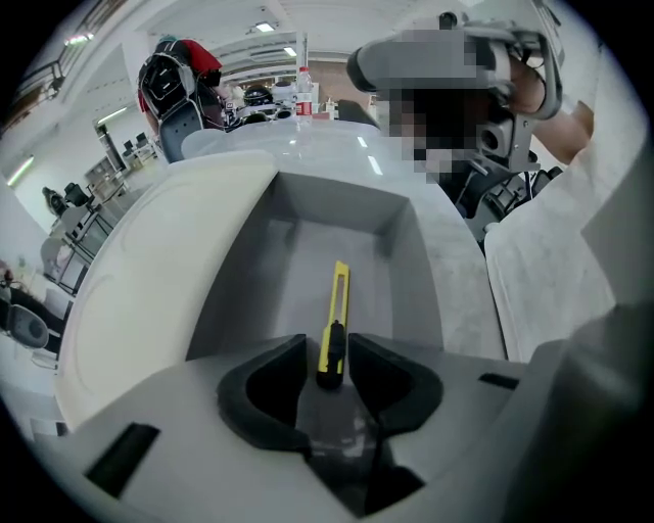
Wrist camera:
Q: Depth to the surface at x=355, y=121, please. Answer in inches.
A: approximately 31.8in
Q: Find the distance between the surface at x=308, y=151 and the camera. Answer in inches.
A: approximately 12.5in
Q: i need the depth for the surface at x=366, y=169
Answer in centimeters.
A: approximately 27.6cm
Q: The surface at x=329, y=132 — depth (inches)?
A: approximately 17.1in
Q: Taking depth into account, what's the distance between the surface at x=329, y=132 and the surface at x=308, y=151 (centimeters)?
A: approximately 22.2cm
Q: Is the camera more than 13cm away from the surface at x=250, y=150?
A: yes
